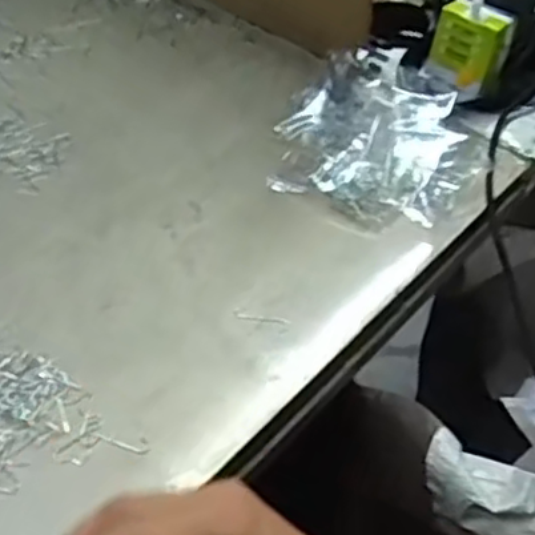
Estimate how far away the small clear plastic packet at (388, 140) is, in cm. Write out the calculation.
Endpoints: (296, 97), (482, 171)
True span ≈ 15.2 cm
Span in pixels = sqrt((482 - 296)^2 + (171 - 97)^2) = 200 px
Focal length ≈ 860 px
Distance = focal length * true span / span in pixels = 860 * 15.2 / 200 = 65.4 cm
